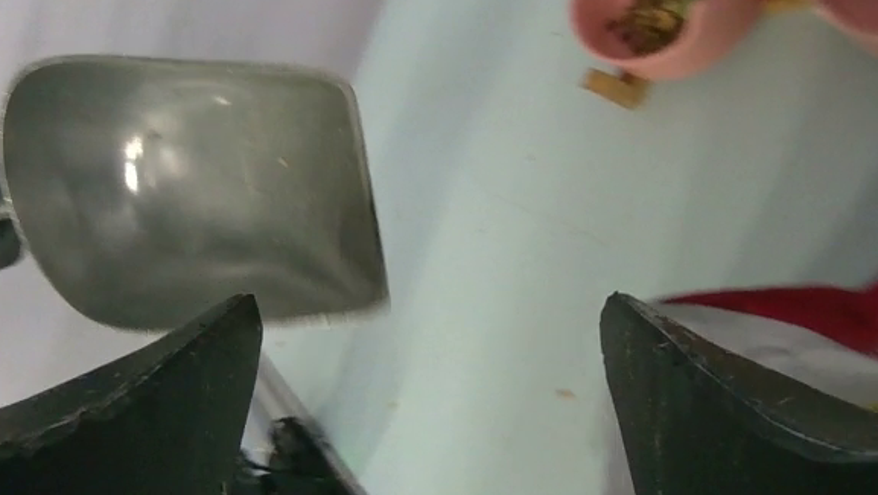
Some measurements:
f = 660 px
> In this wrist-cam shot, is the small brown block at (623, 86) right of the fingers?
yes
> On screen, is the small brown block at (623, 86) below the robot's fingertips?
no
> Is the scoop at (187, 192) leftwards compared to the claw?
yes
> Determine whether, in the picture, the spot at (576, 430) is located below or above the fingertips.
below
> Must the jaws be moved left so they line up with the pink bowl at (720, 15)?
no
